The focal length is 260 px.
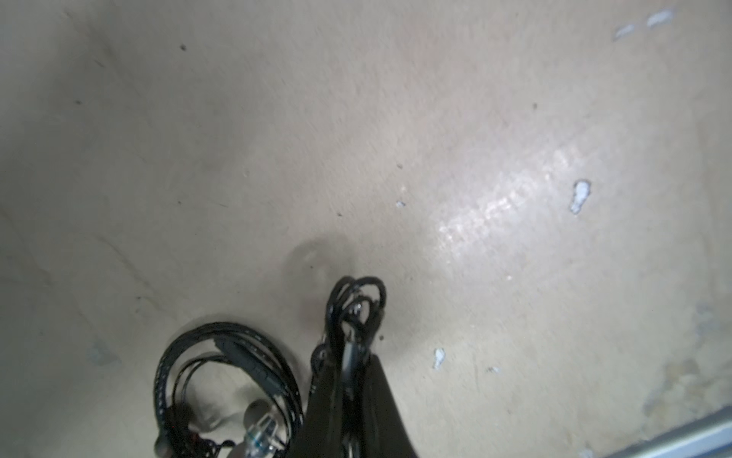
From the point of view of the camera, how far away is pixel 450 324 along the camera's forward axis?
10.4 cm

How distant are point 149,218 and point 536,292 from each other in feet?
0.510

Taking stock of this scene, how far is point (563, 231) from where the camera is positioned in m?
0.091

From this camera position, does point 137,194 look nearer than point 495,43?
No

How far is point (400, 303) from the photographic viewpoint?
10.3cm

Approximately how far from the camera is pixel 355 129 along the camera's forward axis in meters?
0.089

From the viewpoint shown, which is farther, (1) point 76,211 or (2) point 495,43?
(1) point 76,211

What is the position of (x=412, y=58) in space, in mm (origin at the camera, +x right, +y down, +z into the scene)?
(19, -49, 82)

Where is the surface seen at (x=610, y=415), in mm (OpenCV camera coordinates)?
(107, 75, 107)

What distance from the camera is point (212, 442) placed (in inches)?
5.12

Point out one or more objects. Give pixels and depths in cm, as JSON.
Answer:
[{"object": "black coil", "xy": [222, 377], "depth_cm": 12.1}]

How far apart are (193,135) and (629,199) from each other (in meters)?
0.155

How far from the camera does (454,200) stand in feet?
0.302

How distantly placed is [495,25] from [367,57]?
0.040 metres

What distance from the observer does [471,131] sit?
8.6cm

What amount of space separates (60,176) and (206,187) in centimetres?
6.3

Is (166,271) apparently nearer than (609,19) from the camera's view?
No

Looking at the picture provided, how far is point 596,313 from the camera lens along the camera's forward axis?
0.097 m
